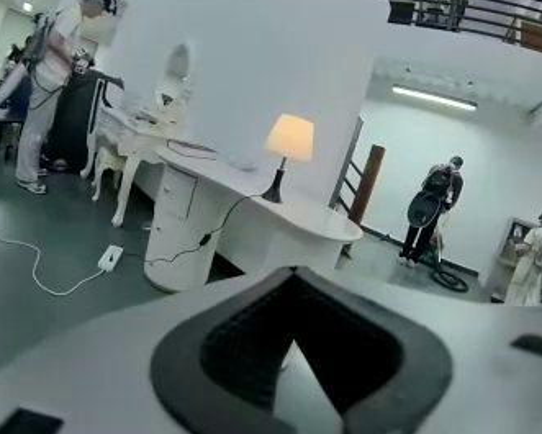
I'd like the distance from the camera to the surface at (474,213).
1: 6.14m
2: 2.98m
2
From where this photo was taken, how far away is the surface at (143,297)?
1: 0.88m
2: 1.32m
2
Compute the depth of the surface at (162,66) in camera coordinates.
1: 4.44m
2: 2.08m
2
